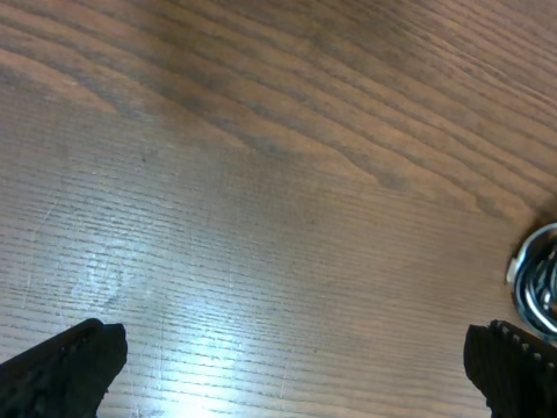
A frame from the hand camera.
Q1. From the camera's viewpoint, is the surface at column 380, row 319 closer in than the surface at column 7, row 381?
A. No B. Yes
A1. A. No

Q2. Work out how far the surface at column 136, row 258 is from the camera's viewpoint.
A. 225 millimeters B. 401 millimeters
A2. A. 225 millimeters

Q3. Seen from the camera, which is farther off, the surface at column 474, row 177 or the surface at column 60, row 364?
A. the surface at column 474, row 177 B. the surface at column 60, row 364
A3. A. the surface at column 474, row 177

